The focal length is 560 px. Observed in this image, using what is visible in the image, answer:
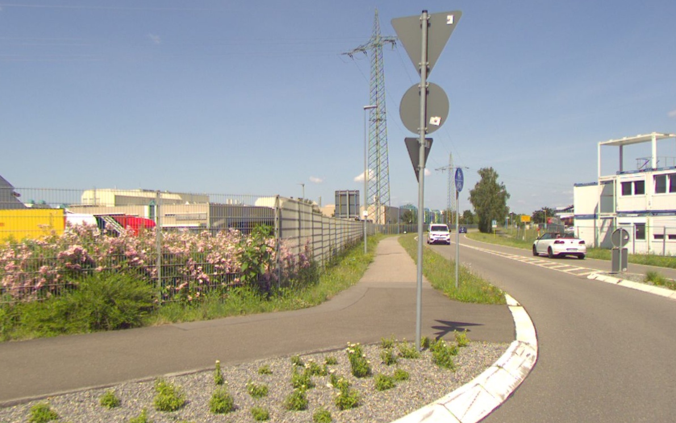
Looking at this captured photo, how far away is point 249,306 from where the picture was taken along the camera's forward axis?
979 centimetres

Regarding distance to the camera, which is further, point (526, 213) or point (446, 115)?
point (526, 213)

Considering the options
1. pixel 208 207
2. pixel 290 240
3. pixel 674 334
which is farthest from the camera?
pixel 290 240

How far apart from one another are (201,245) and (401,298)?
4.45 metres

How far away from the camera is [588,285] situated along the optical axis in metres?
15.6

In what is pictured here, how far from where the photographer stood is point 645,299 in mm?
12721

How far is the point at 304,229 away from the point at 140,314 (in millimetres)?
6577

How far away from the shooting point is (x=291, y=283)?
1192 cm

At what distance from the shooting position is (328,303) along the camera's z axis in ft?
35.9

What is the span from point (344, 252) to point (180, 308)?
18.1 m

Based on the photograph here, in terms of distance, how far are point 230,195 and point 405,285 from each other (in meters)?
6.51

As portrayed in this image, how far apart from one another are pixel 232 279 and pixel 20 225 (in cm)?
2900

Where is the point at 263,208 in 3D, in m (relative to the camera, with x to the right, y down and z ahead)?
(-1.44, -0.04, 10.67)

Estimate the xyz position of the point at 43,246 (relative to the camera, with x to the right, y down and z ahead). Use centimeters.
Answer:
(-460, 52, 845)

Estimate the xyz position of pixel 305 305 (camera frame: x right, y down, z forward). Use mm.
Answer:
(-624, 1723, 10637)

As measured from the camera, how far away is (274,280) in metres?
11.0

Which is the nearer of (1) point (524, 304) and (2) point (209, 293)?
(2) point (209, 293)

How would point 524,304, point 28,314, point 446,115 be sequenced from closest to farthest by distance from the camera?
point 446,115 < point 28,314 < point 524,304

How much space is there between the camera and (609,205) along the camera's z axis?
4897 centimetres

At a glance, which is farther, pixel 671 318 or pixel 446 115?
pixel 671 318

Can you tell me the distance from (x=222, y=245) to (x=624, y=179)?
36.7 meters

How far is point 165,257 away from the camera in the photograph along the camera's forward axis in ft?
31.7

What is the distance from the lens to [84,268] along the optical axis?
28.1 ft
